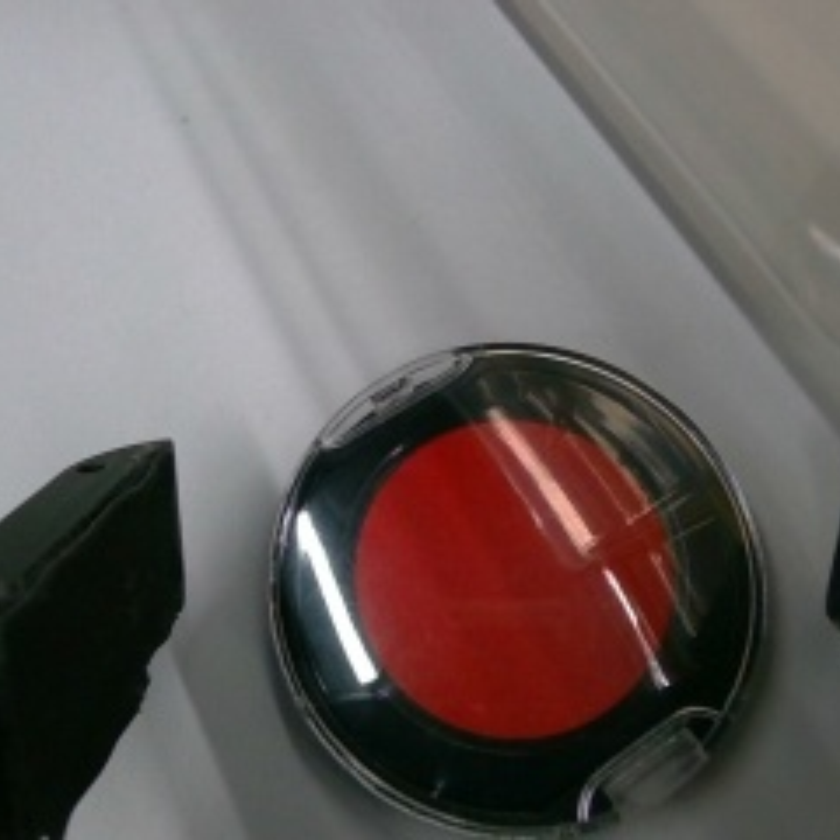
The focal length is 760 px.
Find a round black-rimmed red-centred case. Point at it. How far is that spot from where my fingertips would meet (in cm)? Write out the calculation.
Where the fingertips would meet: at (489, 464), depth ≈ 11.2 cm
Round black-rimmed red-centred case: at (519, 607), depth ≈ 9.4 cm
Ahead = object depth − fingertip depth = 9.4 − 11.2 = -1.8 cm
Right of the fingertips ≈ 0.2 cm
Down from the fingertips ≈ 1.7 cm
Straight-line distance = √(ahead² + right² + down²) = √((-1.8)² + 0.2² + 1.7²) = 2.5 cm
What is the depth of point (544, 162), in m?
0.129
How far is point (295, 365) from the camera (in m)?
0.116
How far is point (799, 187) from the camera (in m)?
0.126
